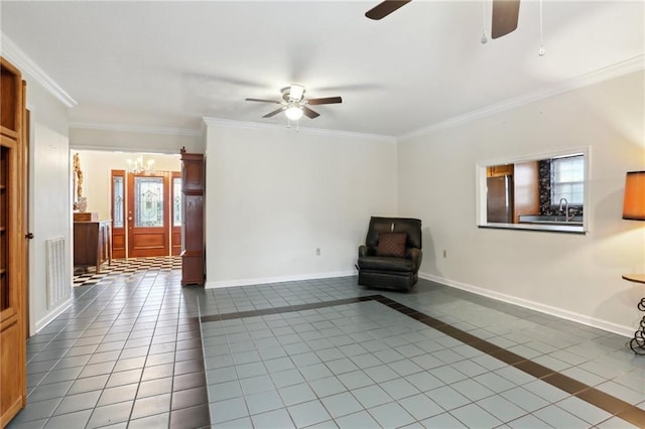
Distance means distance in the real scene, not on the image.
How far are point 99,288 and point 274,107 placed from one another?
3.85 m

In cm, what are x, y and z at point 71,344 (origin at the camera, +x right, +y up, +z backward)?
(-227, -118, -295)

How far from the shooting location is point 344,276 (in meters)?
5.81

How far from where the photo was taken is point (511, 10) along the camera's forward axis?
174 centimetres

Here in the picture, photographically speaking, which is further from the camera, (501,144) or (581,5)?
(501,144)

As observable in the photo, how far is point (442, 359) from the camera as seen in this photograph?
2.64 m

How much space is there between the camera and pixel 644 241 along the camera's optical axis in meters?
2.99

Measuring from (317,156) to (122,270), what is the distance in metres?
4.53

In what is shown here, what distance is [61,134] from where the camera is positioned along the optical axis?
399cm

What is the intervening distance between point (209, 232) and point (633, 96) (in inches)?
205

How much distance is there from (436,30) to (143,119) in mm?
4437

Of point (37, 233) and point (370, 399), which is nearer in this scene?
point (370, 399)

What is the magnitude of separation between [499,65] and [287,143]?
10.7 feet

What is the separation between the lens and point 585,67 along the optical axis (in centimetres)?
316

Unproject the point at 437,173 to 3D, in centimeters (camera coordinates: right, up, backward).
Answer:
(189, 67, -536)

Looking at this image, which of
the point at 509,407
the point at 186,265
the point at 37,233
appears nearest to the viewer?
the point at 509,407

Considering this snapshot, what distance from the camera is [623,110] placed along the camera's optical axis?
3.13 metres

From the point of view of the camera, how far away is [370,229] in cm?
555

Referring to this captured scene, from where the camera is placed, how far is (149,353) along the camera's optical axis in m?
2.79

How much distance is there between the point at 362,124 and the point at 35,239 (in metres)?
4.41

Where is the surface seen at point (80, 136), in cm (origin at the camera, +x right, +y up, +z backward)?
(-387, 125, -523)

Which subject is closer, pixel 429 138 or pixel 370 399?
pixel 370 399

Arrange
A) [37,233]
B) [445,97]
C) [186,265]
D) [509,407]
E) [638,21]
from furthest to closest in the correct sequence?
1. [186,265]
2. [445,97]
3. [37,233]
4. [638,21]
5. [509,407]
